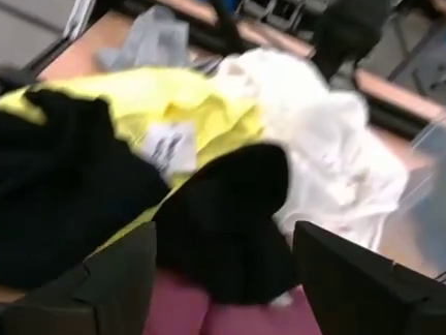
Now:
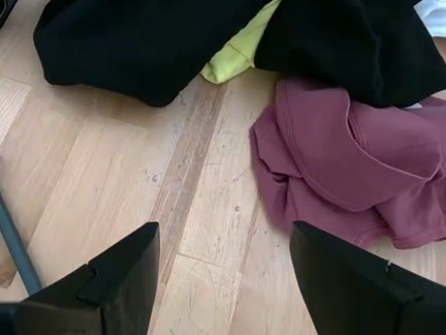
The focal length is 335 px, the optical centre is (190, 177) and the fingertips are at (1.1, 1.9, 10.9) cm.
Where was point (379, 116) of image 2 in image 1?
[236, 321]
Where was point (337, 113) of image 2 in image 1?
[192, 320]
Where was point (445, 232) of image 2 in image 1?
out of view
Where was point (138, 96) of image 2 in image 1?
[12, 285]
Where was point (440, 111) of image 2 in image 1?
[288, 317]
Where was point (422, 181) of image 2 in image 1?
out of view
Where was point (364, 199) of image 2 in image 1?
out of view
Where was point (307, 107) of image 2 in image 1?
[169, 307]
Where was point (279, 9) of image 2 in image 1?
[155, 216]
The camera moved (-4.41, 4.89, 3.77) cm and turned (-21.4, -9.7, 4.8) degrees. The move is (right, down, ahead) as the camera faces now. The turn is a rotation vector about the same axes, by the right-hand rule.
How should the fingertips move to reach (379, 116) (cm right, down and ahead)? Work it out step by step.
In image 1: (236, 321)
Lens distortion: small
Without the rotation = (236, 321) rotated by (21.4, 9.7, -4.8) degrees = (296, 184)
Disparity in x = 296 − 379 = -83 px
Pixels from centre = 296 − 190 = 106 px
Depth = (focal length × move right − pixels from centre × move ahead) / disparity = (335 × (-4.41) − 106 × 3.77) / (-83) = (-1477.35 − 399.62) / (-83) = -1876.97 / (-83) = 22.6 cm
Right of the camera = (x − centre x) × depth / focal length = (379 − 190) × 22.6 / 335 = 12.8 cm
Down from the camera = (y − centre y) × depth / focal length = (116 − 177) × 22.6 / 335 = -4.1 cm
From the fingertips = (right, down, depth) − fingertips = (12.8, -4.1, 22.6) − (1.1, 1.9, 10.9) = (11.7, -6.0, 11.7) cm
Between the fingers? no
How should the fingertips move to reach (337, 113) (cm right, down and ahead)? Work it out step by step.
In image 1: (192, 320)
Lens distortion: small
Without the rotation = (192, 320) rotated by (21.4, 9.7, -4.8) degrees = (254, 185)
Disparity in x = 254 − 337 = -83 px
Pixels from centre = 254 − 190 = 64 px
Depth = (focal length × move right − pixels from centre × move ahead) / disparity = (335 × (-4.41) − 64 × 3.77) / (-83) = (-1477.35 − 241.28) / (-83) = -1718.63 / (-83) = 20.7 cm
Right of the camera = (x − centre x) × depth / focal length = (337 − 190) × 20.7 / 335 = 9.1 cm
Down from the camera = (y − centre y) × depth / focal length = (113 − 177) × 20.7 / 335 = -4.0 cm
From the fingertips = (right, down, depth) − fingertips = (9.1, -4.0, 20.7) − (1.1, 1.9, 10.9) = (8.0, -5.9, 9.8) cm
Between the fingers? no
